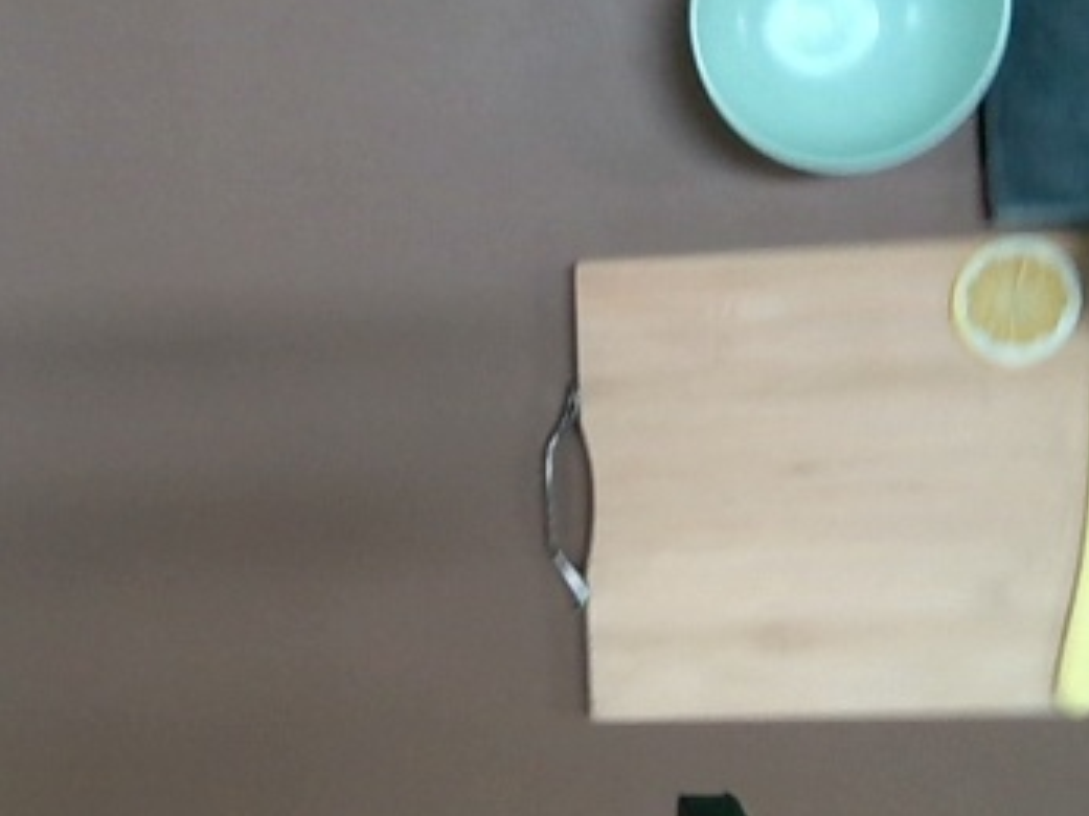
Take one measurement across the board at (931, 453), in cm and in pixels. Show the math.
Actual size ≈ 24.0 cm
Edge pixels: (929, 240), (935, 714)
Size in pixels = √((935 - 929)² + (714 - 240)²) = 474 px
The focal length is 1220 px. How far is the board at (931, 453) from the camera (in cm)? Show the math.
Distance = focal length × actual size / size in pixels = 1220 × 24.0 / 474 = 61.8 cm
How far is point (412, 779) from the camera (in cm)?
65.2
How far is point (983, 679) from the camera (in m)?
0.606
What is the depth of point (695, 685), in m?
0.621
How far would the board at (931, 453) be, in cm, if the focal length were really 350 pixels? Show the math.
Distance = focal length × actual size / size in pixels = 350 × 24.0 / 474 = 17.7 cm
